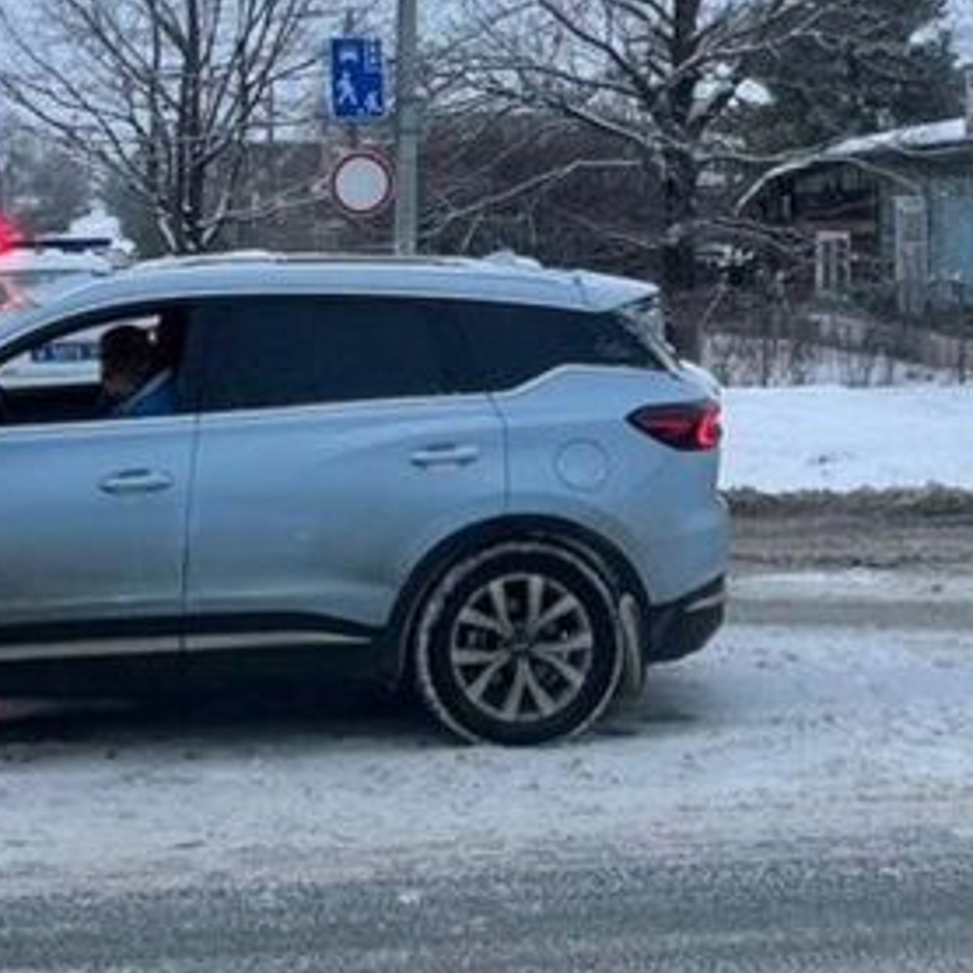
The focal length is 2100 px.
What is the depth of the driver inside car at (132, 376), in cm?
700.4
